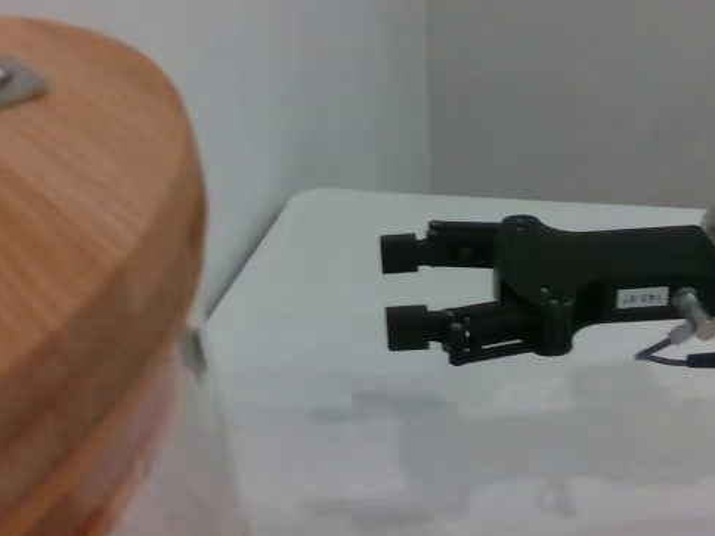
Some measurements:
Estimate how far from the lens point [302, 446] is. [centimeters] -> About 50.2 cm
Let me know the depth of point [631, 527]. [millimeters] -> About 440 mm
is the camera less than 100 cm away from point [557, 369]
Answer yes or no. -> Yes
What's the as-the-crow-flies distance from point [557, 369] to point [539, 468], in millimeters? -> About 84 mm
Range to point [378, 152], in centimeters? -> About 98.9 cm
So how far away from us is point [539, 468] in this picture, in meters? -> About 0.476 m
